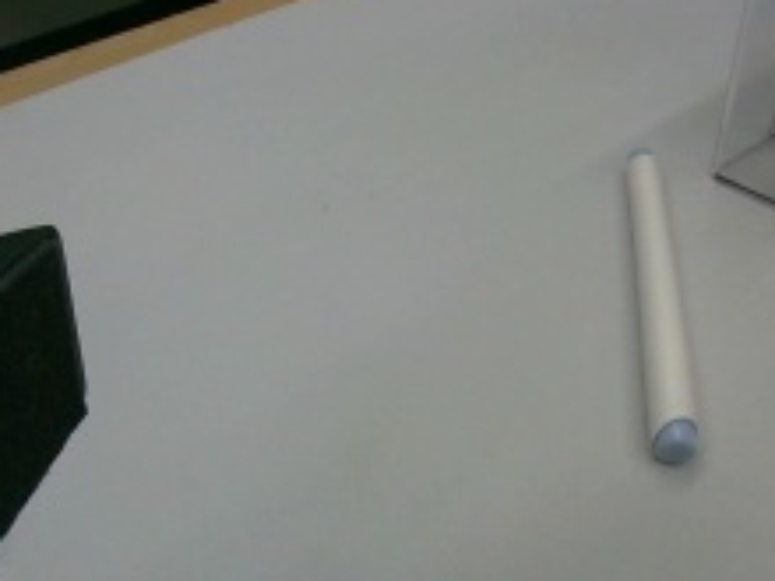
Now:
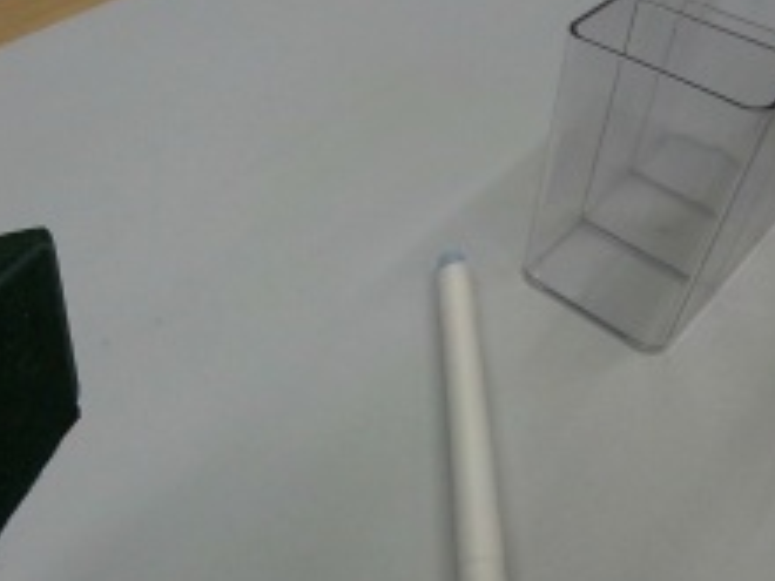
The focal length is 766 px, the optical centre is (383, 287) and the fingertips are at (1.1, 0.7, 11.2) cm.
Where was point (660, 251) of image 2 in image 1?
out of view
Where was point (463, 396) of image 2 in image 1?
[651, 244]
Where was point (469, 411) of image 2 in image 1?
[657, 254]
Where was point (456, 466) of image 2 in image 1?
[643, 296]
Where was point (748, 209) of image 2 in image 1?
out of view
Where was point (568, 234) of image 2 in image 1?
[758, 146]
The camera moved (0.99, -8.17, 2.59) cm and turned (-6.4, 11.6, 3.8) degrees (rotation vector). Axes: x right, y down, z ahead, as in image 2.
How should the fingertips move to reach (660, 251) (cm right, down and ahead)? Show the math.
In image 1: out of view, so can't triangulate
Depth ≈ 23.9 cm
Right of the camera = (x - centre x) × depth / focal length = (660 - 383) × 23.9 / 766 = 8.6 cm
Down from the camera = (y - centre y) × depth / focal length = (251 - 287) × 23.9 / 766 = -1.1 cm
From the fingertips = (right, down, depth) - fingertips = (8.6, -1.1, 23.9) - (1.1, 0.7, 11.2) = (7.5, -1.8, 12.7) cm
Would the fingertips close on that exact spot? no
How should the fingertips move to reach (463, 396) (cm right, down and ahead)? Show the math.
In image 1: (651, 244)
Lens distortion: small
Without the rotation = (651, 244) rotated by (6.4, -11.6, -3.8) degrees = (483, 149)
Disparity in y = 149 - 396 = -247 px
Pixels from centre = 149 - 287 = -138 px
Depth = (focal length × move down - pixels from centre × move ahead) / disparity = (766 × (-8.17) - (-138) × 2.59) / (-247) = (-6258.22 - (-357.42)) / (-247) = -5900.8 / (-247) = 23.9 cm
Right of the camera = (x - centre x) × depth / focal length = (463 - 383) × 23.9 / 766 = 2.5 cm
Down from the camera = (y - centre y) × depth / focal length = (396 - 287) × 23.9 / 766 = 3.4 cm
From the fingertips = (right, down, depth) - fingertips = (2.5, 3.4, 23.9) - (1.1, 0.7, 11.2) = (1.4, 2.7, 12.7) cm
Would the fingertips close on that exact spot? no
